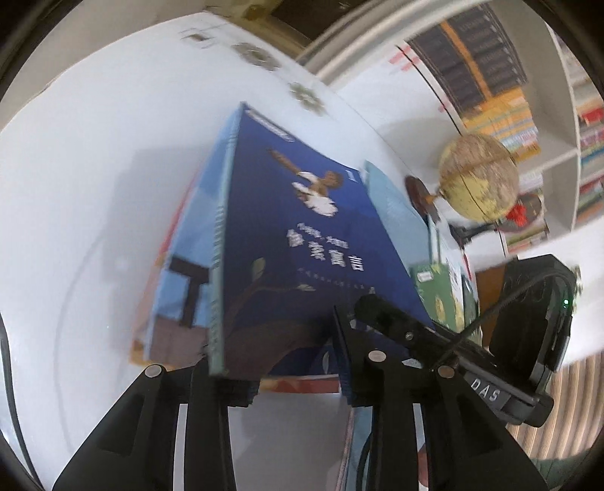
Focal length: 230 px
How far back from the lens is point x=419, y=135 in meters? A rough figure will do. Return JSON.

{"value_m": 0.42}

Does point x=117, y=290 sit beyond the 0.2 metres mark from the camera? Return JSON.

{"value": false}

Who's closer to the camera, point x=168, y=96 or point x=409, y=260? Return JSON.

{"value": "point x=168, y=96"}

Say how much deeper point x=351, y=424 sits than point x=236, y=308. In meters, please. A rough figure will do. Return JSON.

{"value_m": 0.08}

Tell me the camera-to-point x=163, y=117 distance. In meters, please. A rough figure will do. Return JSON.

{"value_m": 0.14}

